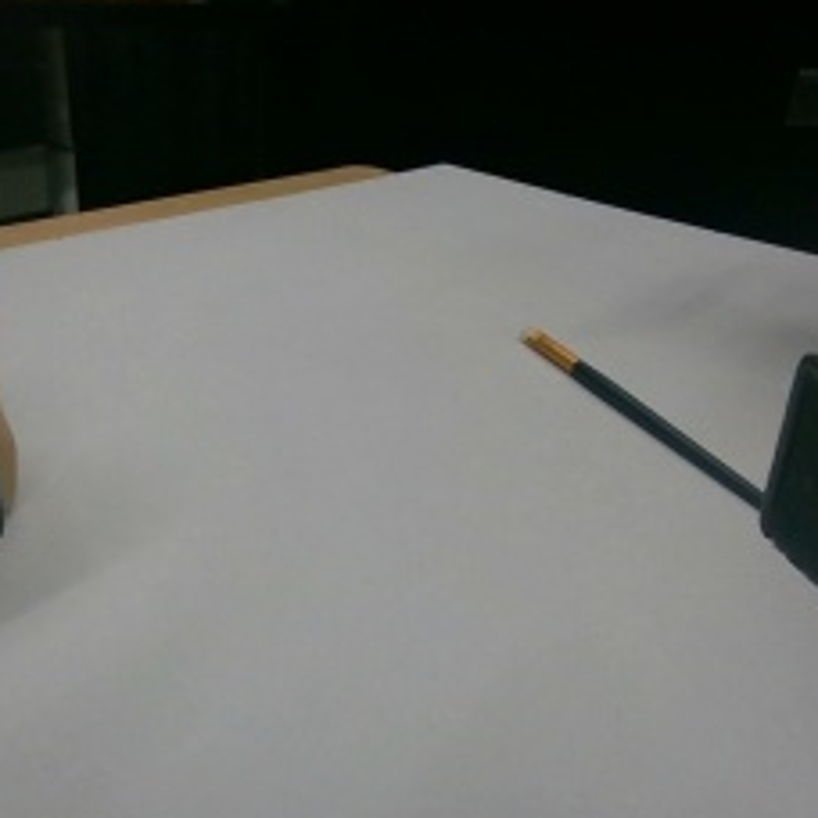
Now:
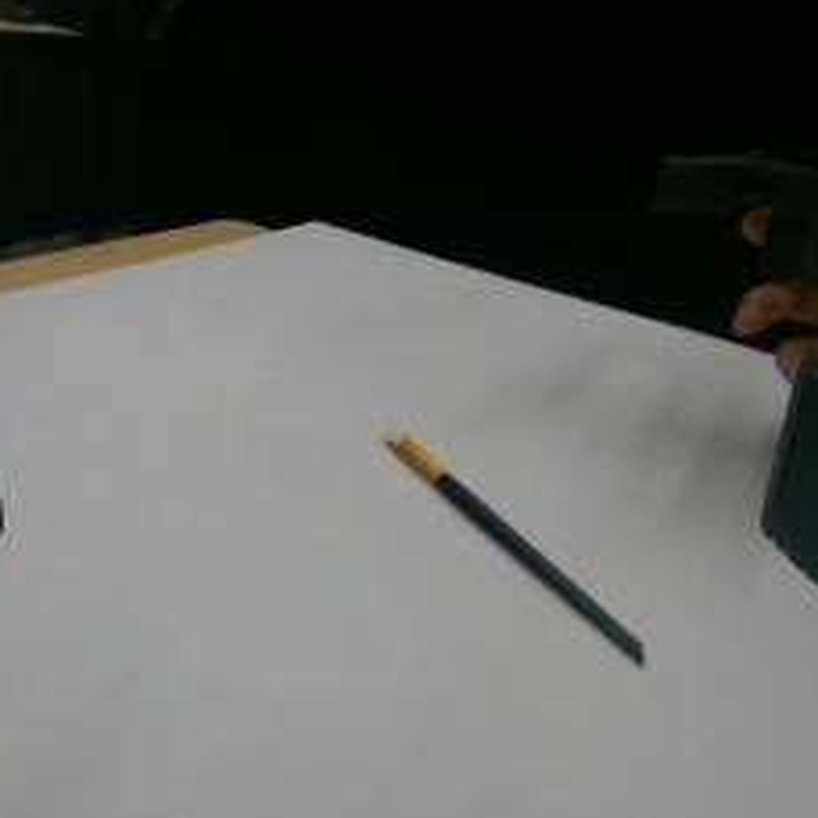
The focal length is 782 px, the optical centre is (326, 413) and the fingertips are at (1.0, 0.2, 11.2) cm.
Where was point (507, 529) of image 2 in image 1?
[643, 408]
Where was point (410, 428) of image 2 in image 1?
[547, 326]
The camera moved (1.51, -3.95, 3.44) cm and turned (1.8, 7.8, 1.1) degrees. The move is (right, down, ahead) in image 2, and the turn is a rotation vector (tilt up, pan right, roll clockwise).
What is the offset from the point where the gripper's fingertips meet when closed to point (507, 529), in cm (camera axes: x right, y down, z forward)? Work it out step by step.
Match in image 1: (643, 408)
Lens distortion: small
With the camera's turn undone = (643, 408) rotated by (-1.8, -7.8, -1.1) degrees = (525, 427)
Disparity in y = 427 - 529 = -102 px
Pixels from centre = 427 - 413 = 14 px
Depth = (focal length × move down - pixels from centre × move ahead) / disparity = (782 × (-3.95) - 14 × 3.44) / (-102) = (-3088.9 - 48.16) / (-102) = -3137.06 / (-102) = 30.8 cm
Right of the camera = (x - centre x) × depth / focal length = (507 - 326) × 30.8 / 782 = 7.1 cm
Down from the camera = (y - centre y) × depth / focal length = (529 - 413) × 30.8 / 782 = 4.6 cm
From the fingertips = (right, down, depth) - fingertips = (7.1, 4.6, 30.8) - (1.0, 0.2, 11.2) = (6.1, 4.4, 19.6) cm
Between the fingers? no
